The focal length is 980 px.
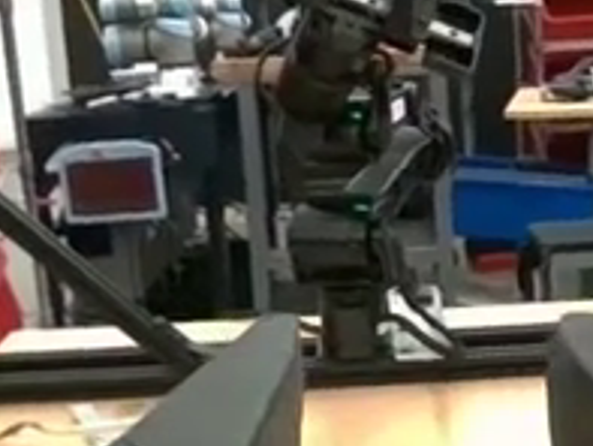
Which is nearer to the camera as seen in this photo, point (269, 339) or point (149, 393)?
point (269, 339)

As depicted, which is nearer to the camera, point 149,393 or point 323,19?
point 323,19

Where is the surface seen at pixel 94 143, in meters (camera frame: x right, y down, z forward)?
(-0.603, -0.242, 2.942)

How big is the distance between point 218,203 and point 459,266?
2.559ft

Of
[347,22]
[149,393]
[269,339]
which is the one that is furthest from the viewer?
[149,393]

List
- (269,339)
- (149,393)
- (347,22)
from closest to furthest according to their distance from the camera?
(269,339), (347,22), (149,393)

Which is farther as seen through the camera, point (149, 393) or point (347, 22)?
point (149, 393)

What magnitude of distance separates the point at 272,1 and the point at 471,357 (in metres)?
0.35

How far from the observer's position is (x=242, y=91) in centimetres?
291.9

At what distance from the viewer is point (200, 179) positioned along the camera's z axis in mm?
2932

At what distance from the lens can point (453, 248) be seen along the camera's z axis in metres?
2.94

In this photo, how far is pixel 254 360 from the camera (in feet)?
0.30

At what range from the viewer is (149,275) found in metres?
3.03

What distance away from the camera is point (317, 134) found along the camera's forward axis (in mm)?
760

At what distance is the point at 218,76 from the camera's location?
9.577 feet

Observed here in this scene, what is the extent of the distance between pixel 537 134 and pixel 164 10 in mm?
1535

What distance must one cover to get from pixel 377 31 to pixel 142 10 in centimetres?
236.0

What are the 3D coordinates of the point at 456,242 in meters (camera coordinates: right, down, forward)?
(0.495, 0.058, 2.998)

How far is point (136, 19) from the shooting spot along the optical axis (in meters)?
2.92

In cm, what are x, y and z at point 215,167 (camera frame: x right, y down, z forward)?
(-24.0, -16.9, 292.6)

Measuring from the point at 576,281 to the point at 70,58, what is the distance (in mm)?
3215

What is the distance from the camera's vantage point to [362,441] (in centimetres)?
72.5

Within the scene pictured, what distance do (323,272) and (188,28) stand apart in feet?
7.32
